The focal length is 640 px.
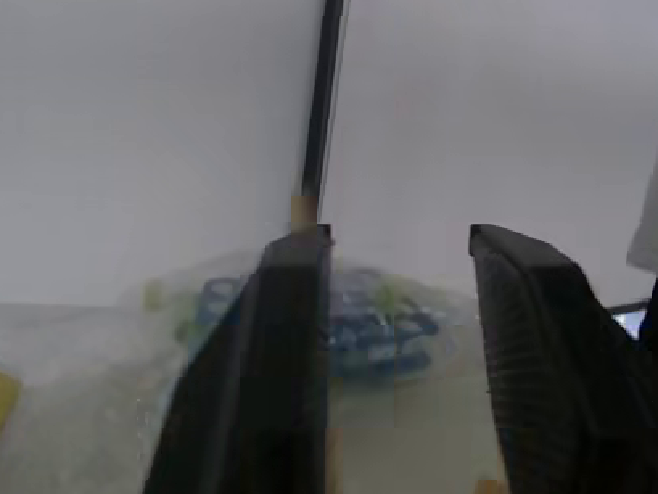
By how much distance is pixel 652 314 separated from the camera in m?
0.798

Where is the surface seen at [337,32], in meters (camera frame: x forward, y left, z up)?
(0.961, -0.012, 0.330)

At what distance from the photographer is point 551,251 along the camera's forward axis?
0.084 m

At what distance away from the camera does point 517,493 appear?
0.079m

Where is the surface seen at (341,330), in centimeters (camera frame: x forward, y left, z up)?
(59.9, -1.2, -7.7)

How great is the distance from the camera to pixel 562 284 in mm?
76

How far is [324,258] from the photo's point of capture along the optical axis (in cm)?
8.5

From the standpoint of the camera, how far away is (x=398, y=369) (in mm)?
641

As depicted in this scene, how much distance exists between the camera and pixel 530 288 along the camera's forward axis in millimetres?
76

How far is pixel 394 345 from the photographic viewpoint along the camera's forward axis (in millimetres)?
629

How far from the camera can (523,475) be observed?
7.7 centimetres

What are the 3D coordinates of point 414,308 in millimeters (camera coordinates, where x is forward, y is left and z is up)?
(668, -88, -63)
